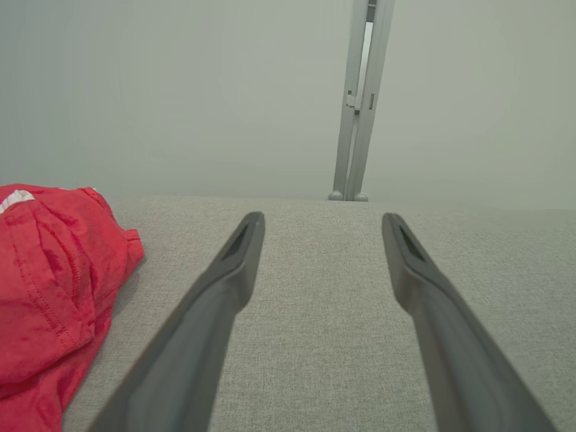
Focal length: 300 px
the garment at x=15, y=293 depth from viewpoint = 20.5 cm
the point at x=50, y=404 vs the point at x=248, y=260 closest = The point at x=248, y=260
camera distance the point at x=298, y=83 minus the point at x=365, y=356 = 42.1 cm
